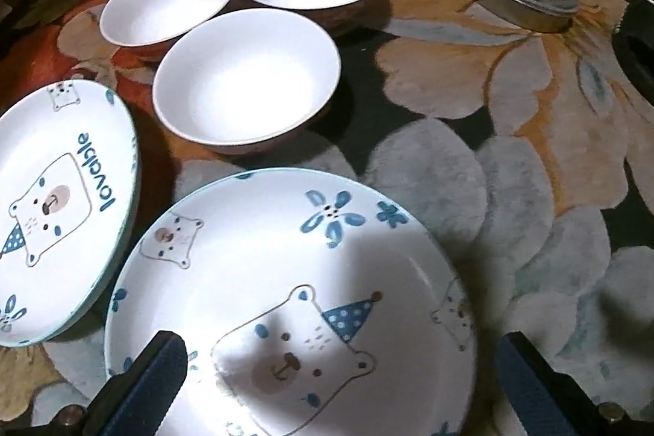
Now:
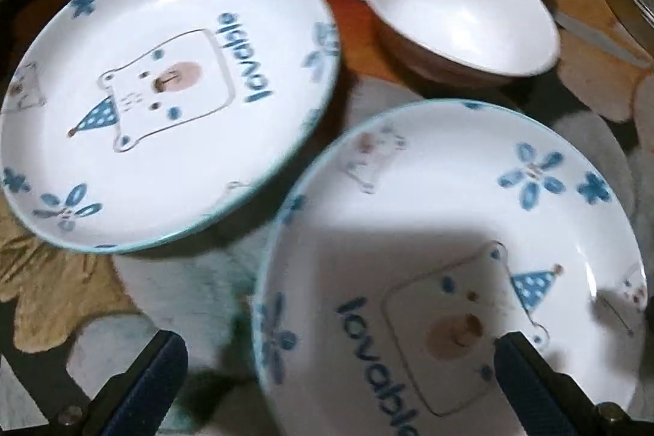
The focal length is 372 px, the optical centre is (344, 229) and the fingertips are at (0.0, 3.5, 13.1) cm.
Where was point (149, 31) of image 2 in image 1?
[33, 162]
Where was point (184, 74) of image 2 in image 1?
[59, 197]
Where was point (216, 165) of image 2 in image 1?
[86, 267]
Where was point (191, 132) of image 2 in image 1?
[70, 243]
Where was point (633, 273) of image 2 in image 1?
[451, 289]
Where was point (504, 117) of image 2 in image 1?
[282, 176]
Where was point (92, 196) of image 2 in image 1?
[20, 303]
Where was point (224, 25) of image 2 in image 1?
[81, 145]
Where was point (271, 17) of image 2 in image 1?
[109, 131]
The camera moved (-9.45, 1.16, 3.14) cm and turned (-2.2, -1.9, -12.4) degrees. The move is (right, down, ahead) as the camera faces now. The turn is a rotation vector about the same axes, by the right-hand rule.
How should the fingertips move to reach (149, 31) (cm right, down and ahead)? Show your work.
Same point in image 1: (33, 162)
Lens distortion: too large to triangulate
Depth: about 17.8 cm
Right of the camera: about -11.8 cm
Down from the camera: about -12.0 cm
Offset = (right, down, depth) - fingertips = (-11.8, -12.0, 17.8) - (0.0, 3.5, 13.1) = (-11.8, -15.5, 4.7) cm
Between the fingers? no
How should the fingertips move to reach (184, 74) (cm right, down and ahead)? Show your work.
Same point in image 1: (59, 197)
Lens distortion: too large to triangulate
Depth: about 17.5 cm
Right of the camera: about -8.7 cm
Down from the camera: about -8.4 cm
Offset = (right, down, depth) - fingertips = (-8.7, -8.4, 17.5) - (0.0, 3.5, 13.1) = (-8.7, -11.9, 4.4) cm
Between the fingers? no
